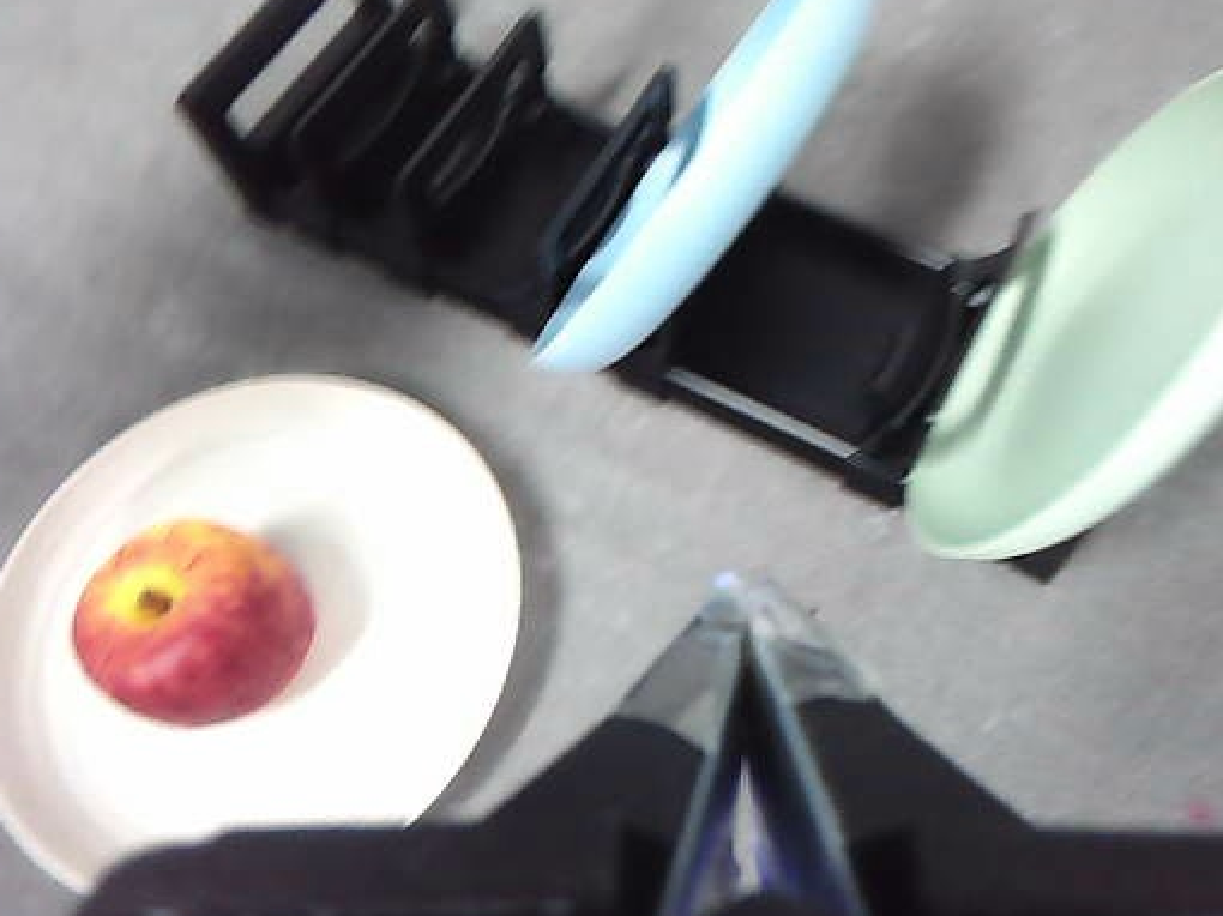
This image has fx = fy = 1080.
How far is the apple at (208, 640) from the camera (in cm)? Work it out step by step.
Actual size ≈ 7.2 cm
Endpoints: (118, 550), (267, 699)
Size in the image = sqrt((267 - 118)^2 + (699 - 550)^2) = 211 px
Distance from the camera = focal length * actual size / size in the image = 1080 * 7.2 / 211 = 36.9 cm
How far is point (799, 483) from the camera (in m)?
0.46
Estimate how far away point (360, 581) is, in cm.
43.5
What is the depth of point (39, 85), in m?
0.55
